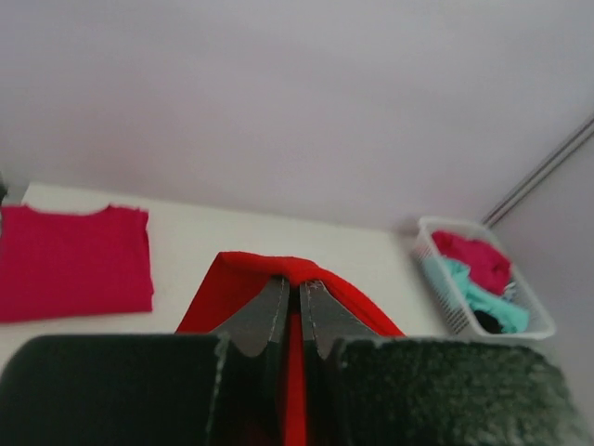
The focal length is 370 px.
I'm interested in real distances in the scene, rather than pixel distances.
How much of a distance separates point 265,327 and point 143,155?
0.732m

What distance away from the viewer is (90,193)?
30.02 inches

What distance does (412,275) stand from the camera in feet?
3.121

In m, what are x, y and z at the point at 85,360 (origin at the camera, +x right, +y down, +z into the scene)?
(-0.019, 0.012, 0.032)

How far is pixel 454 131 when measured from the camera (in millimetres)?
803

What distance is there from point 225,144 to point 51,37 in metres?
0.319

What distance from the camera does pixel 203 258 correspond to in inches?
29.74

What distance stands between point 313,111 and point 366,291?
0.424m

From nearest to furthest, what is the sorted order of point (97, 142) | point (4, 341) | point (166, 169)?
1. point (4, 341)
2. point (97, 142)
3. point (166, 169)

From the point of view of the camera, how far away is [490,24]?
0.630 metres

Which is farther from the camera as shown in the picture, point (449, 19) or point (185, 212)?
point (185, 212)

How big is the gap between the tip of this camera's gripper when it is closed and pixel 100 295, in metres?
0.568

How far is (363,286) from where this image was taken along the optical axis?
864mm

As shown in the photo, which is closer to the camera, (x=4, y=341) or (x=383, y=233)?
(x=4, y=341)

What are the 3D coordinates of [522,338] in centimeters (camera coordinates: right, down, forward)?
(50.0, 24.5, 80.5)

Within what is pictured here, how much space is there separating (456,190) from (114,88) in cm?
81.4

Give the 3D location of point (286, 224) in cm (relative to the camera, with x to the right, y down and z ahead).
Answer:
(-3.2, -1.1, 91.5)

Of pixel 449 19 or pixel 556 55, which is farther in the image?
pixel 556 55

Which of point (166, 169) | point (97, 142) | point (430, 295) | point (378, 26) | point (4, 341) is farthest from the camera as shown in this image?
point (430, 295)

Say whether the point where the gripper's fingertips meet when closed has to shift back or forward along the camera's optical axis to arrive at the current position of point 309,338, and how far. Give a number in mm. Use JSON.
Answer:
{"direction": "back", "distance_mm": 73}

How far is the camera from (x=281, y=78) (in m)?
0.649

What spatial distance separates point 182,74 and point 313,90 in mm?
233

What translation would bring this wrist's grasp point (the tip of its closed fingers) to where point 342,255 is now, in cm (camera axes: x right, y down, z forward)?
(10.8, 5.0, 76.0)

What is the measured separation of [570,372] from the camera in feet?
2.695

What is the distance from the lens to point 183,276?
2.326ft

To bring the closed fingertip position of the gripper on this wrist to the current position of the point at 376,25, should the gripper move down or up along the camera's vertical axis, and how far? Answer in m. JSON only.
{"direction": "up", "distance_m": 0.356}

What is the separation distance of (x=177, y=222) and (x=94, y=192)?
0.601ft
